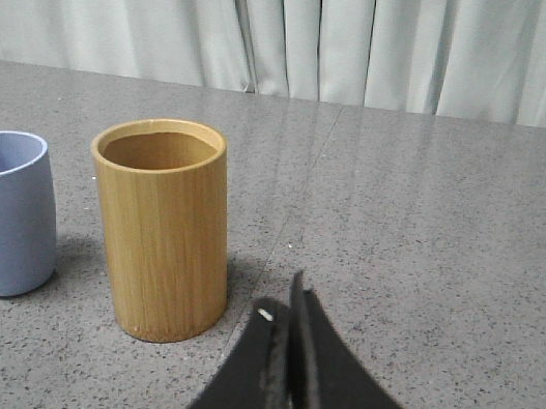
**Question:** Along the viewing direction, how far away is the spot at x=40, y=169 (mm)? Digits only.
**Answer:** 353

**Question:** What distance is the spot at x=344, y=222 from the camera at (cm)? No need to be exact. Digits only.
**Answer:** 49

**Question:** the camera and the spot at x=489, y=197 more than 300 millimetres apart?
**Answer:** yep

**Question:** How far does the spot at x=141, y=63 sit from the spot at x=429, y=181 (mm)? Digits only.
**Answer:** 533

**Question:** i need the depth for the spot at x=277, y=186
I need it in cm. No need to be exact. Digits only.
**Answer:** 55

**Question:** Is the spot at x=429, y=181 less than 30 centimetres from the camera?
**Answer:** nope

